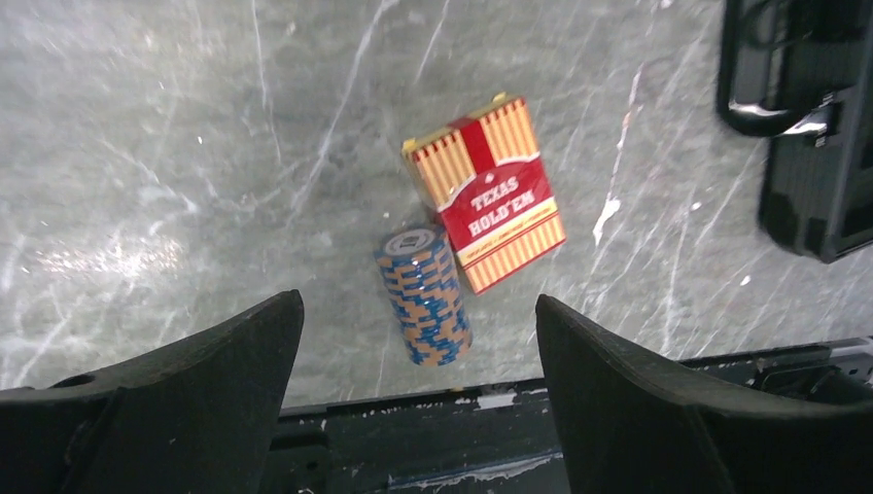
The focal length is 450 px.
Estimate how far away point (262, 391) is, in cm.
11.4
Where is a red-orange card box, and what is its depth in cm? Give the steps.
Pixel: (492, 195)
Opposite edges: (458, 118), (529, 261)
Apparent size = √((529 - 458)² + (261 - 118)²) = 160 px
Real size ≈ 9.1 cm
Distance = focal length · real size / apparent size = 450 · 9.1 / 160 = 25.6 cm
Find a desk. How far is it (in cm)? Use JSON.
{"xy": [154, 154], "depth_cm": 19.3}
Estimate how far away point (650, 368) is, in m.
0.08
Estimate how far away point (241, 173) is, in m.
0.21
